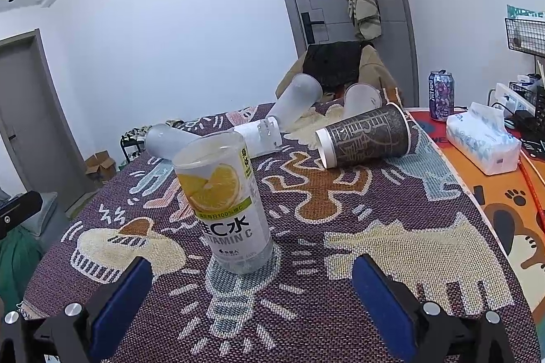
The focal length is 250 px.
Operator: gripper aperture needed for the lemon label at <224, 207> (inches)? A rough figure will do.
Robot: approx. 2 in
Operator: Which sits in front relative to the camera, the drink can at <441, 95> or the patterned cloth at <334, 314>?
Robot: the patterned cloth
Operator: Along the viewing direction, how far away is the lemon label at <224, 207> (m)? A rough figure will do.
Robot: approx. 0.20 m
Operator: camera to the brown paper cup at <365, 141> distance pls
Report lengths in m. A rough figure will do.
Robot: approx. 0.33 m
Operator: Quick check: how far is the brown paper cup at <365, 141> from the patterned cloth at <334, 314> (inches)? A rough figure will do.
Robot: approx. 10 in
